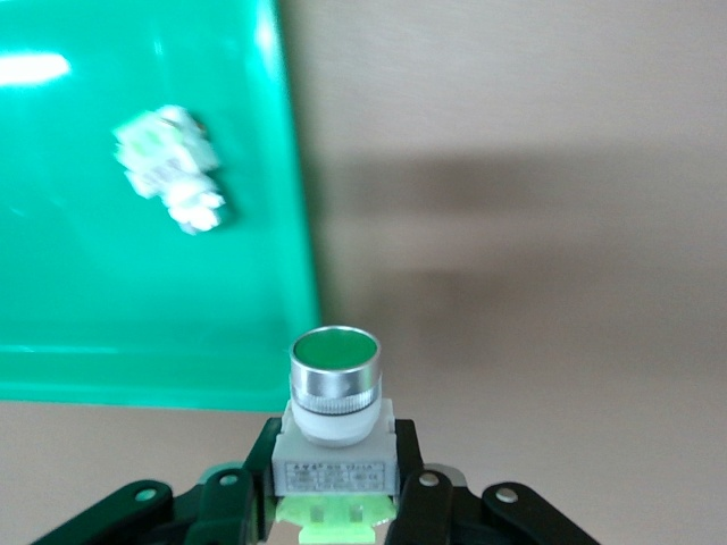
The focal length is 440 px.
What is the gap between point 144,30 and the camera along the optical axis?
0.750 feet

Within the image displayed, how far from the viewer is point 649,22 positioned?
0.19m

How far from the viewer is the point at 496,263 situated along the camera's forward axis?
0.810 ft

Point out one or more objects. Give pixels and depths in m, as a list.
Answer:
- tray floor [101,305]: 0.301 m

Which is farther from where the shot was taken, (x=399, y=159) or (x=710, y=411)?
(x=710, y=411)

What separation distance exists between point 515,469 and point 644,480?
81 mm

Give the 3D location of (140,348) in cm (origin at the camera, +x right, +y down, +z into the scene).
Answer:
(-16.0, 5.0, 30.9)

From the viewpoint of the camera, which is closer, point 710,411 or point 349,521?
point 349,521

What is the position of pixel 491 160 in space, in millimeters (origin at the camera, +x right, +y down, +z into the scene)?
(64, -60, 227)

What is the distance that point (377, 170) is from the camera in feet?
0.78

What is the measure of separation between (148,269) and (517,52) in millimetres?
249

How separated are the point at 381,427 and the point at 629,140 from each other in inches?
7.18

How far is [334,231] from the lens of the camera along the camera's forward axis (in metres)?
0.26

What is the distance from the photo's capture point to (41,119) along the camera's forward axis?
25.7cm

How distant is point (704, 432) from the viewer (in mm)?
264

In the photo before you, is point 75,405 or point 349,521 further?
point 75,405

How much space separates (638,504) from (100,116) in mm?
417

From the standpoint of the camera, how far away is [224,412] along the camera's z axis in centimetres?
32.2
